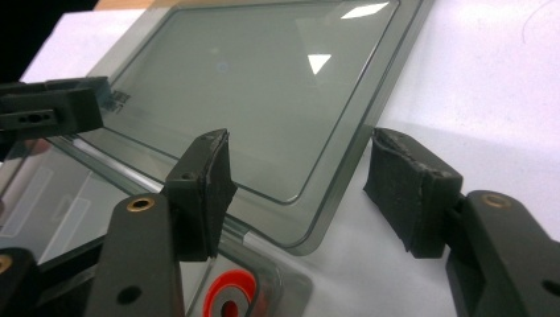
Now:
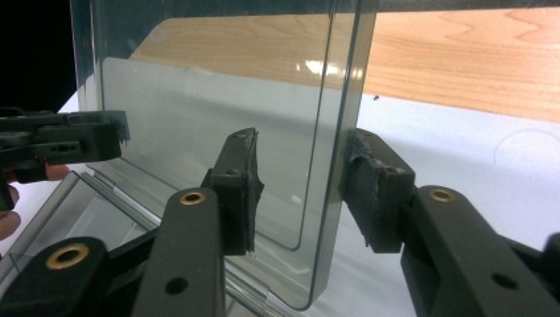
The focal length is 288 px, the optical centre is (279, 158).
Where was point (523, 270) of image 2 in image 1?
on the gripper
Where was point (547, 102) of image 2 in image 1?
out of view
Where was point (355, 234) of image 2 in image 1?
hidden
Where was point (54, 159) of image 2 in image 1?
moved
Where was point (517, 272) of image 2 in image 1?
on the gripper
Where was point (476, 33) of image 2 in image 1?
out of view
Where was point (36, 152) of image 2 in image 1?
moved
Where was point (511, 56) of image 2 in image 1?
out of view
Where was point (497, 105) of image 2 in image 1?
out of view
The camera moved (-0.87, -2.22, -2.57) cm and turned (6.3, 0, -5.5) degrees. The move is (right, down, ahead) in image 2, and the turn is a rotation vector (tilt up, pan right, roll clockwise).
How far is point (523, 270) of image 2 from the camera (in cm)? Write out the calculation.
Match in image 1: it moves with the camera, so can't triangulate
Depth by eye ≈ 5.1 cm
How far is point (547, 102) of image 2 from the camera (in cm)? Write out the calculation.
Match in image 1: out of view, so can't triangulate
Depth by eye ≈ 15.2 cm
